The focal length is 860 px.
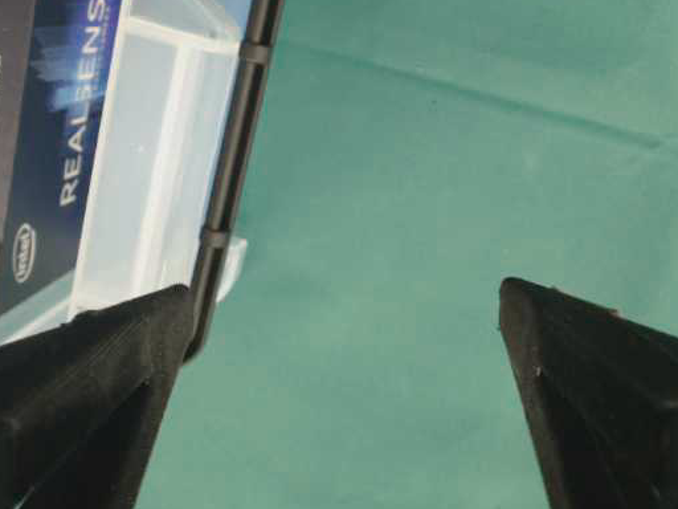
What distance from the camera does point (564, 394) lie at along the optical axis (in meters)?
0.13

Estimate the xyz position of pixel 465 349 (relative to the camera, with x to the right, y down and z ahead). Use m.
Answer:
(0.056, 0.042, 0.383)

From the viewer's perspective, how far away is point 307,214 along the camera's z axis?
378 millimetres

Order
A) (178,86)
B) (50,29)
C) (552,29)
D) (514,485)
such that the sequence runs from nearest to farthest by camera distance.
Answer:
(178,86)
(50,29)
(552,29)
(514,485)

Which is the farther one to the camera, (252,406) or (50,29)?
(252,406)

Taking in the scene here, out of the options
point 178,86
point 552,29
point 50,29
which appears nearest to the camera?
point 178,86

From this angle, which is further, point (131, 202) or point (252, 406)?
point (252, 406)

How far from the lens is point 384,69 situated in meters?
0.36

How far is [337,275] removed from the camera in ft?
1.26

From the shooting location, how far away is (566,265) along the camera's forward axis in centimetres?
36.7

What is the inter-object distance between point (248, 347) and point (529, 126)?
16.0cm

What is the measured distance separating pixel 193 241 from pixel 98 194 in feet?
0.09

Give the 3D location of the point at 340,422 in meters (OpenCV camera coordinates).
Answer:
(0.001, 0.078, 0.402)

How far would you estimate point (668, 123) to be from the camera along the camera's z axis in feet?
1.13

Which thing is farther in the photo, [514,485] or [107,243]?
[514,485]

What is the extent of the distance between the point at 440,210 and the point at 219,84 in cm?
18.0

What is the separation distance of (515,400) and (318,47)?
0.582 ft

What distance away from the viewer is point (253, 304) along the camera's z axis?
39.3 cm

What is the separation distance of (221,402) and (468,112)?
17.7 cm

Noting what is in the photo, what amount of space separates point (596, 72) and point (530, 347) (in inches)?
9.21

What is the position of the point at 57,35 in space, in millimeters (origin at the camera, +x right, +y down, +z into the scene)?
(-85, -66, 262)

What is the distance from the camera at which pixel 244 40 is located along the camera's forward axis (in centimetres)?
25.8

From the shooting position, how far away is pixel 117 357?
0.407 ft
